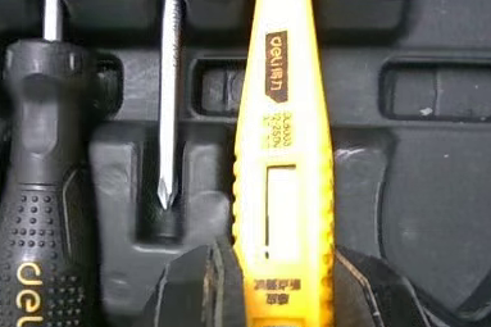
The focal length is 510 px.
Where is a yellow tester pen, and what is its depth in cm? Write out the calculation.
Position in the image: (273, 108)
Edges: (233, 203), (334, 201)
Size in pixels = √((334 - 233)² + (203 - 201)²) = 101 px
True size ≈ 1.9 cm
Depth = focal length × true size / size in pixels = 510 × 1.9 / 101 = 9.6 cm
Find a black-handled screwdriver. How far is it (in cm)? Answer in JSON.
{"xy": [44, 287], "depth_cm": 10.2}
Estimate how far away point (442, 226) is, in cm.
11.0
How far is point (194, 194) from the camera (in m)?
0.110
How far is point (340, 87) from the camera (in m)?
0.108
